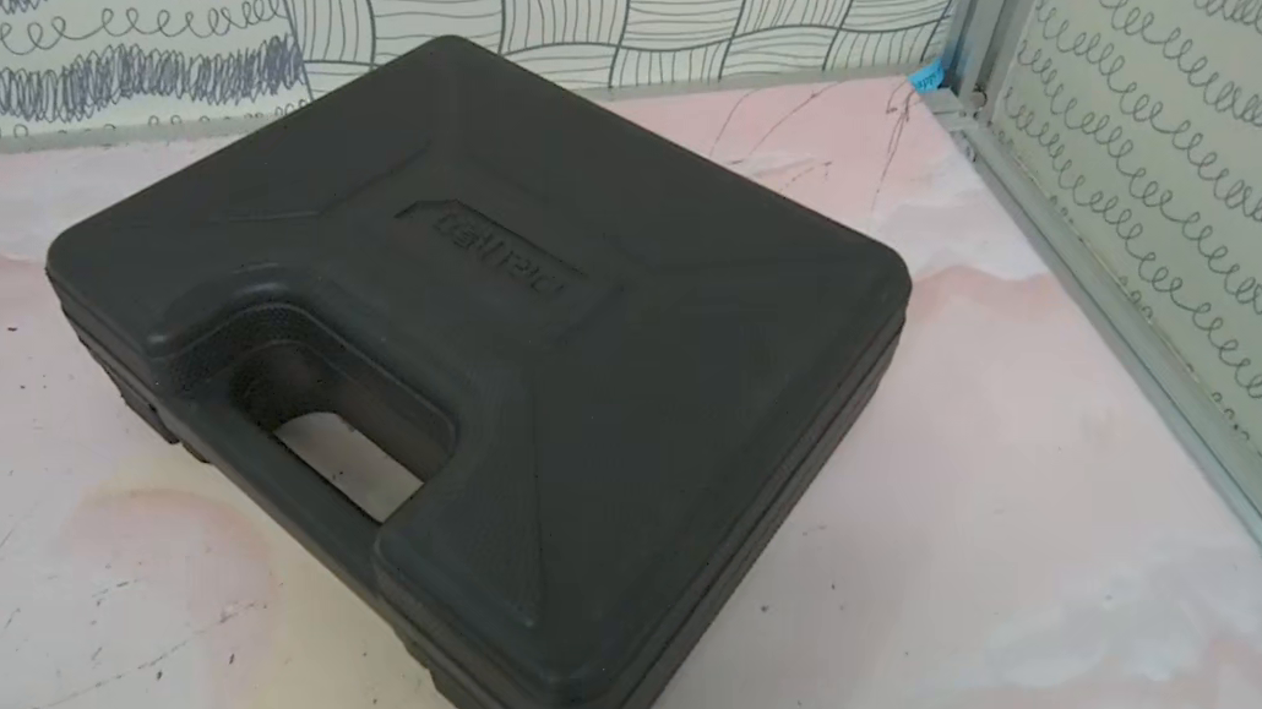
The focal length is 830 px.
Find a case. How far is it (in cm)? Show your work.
Location: (460, 263)
Edge pixels: (303, 543), (608, 112)
Size in pixels = √((608 - 303)² + (543 - 112)²) = 528 px
True size ≈ 18.2 cm
Distance = focal length · true size / size in pixels = 830 · 18.2 / 528 = 28.6 cm
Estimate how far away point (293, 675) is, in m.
0.243
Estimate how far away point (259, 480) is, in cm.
23.6
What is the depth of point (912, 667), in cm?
25.2
